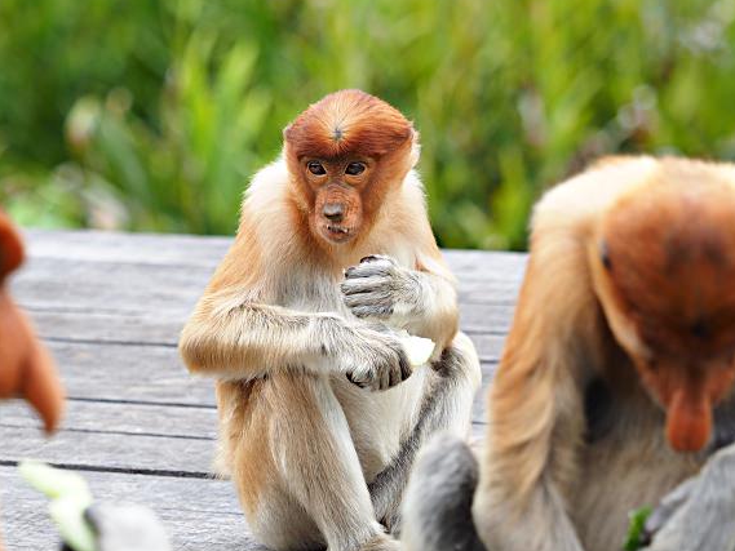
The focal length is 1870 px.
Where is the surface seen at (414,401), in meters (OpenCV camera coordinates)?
(0.11, 0.29, 4.31)

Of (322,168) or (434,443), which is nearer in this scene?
(434,443)

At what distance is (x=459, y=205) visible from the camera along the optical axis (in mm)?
7829

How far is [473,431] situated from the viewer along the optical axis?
4946mm

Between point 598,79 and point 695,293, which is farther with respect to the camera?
point 598,79

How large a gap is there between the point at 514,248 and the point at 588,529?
478 centimetres

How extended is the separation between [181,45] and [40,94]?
29.5 inches

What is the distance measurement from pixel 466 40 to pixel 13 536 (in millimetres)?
4388

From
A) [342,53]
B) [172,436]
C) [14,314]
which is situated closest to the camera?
[14,314]

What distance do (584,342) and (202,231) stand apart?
498 cm

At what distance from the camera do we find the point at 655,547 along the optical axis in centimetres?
267

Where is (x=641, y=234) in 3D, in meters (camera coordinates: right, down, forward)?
(0.37, -0.06, 2.52)

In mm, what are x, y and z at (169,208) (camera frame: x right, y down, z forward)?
(-820, -279, 7769)

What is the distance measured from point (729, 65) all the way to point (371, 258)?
186 inches

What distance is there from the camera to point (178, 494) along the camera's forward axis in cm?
452

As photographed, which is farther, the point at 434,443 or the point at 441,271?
the point at 441,271

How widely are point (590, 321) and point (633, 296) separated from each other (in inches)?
8.7

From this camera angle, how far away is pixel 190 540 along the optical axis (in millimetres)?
4258

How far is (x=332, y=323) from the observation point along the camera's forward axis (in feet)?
13.3

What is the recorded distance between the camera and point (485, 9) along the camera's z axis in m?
8.38

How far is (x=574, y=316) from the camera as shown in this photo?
2740 millimetres

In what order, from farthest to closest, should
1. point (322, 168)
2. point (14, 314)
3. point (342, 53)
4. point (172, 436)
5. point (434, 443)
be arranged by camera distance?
point (342, 53) → point (172, 436) → point (322, 168) → point (434, 443) → point (14, 314)

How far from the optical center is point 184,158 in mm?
7566
